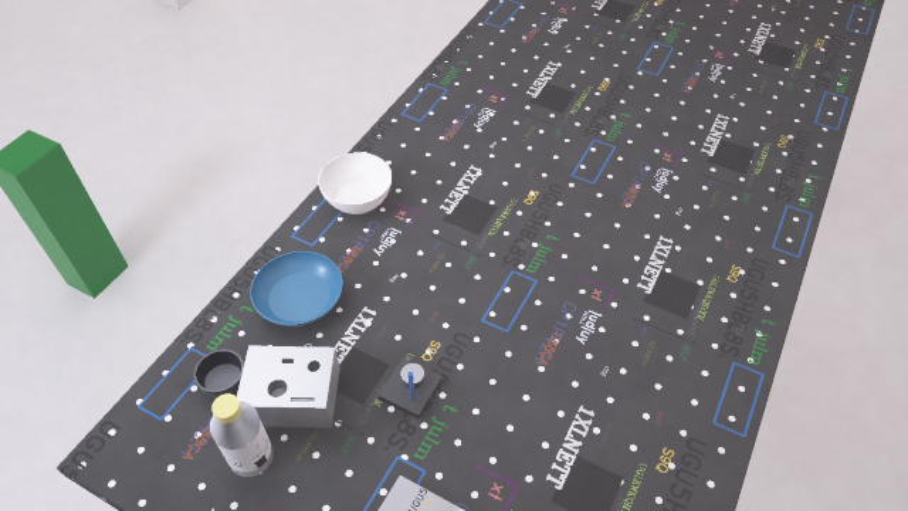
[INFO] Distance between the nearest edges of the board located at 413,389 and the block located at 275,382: 0.06 metres
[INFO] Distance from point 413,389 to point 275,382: 0.18 metres
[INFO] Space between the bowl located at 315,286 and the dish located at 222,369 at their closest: 0.06 metres
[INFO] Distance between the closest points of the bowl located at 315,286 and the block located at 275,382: 0.05 metres
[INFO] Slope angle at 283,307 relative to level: 0 degrees
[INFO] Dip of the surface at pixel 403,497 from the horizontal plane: 0 degrees
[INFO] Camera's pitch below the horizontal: 51 degrees
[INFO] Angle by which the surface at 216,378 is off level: 1 degree
